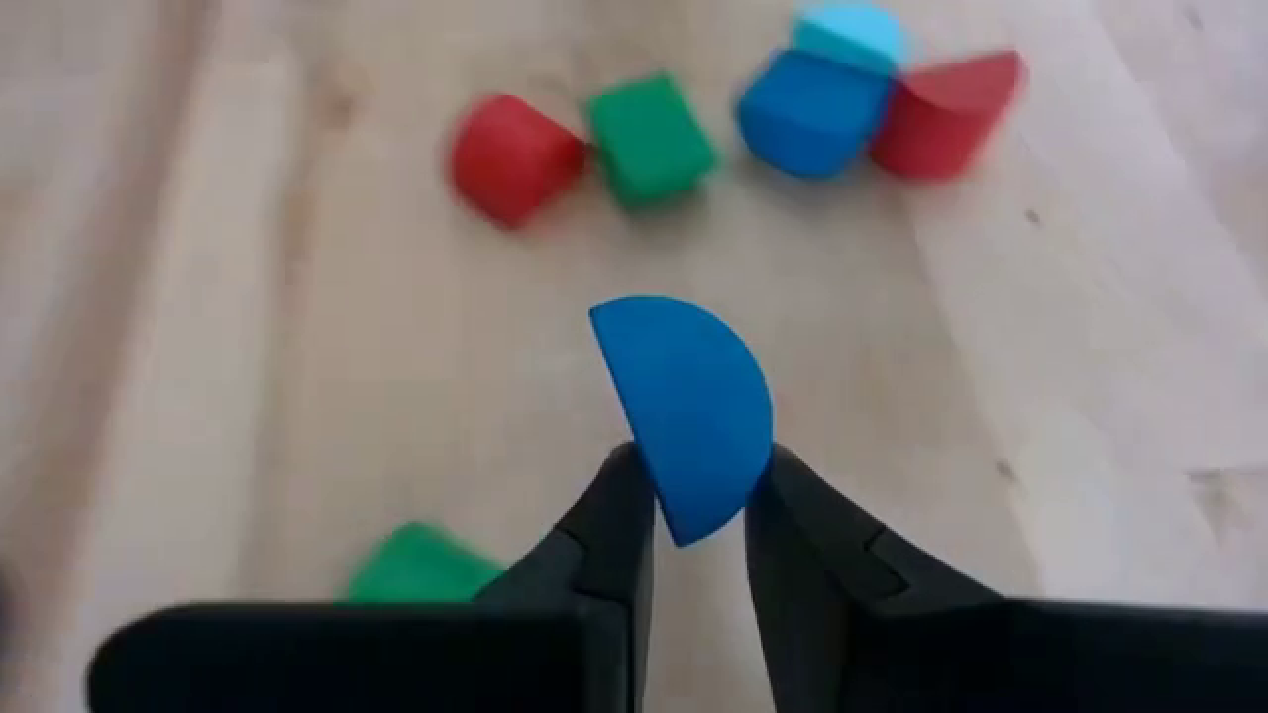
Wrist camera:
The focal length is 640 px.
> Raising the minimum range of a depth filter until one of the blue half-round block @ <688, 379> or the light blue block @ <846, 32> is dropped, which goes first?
the blue half-round block
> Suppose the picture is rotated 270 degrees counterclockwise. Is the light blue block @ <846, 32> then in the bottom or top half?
bottom
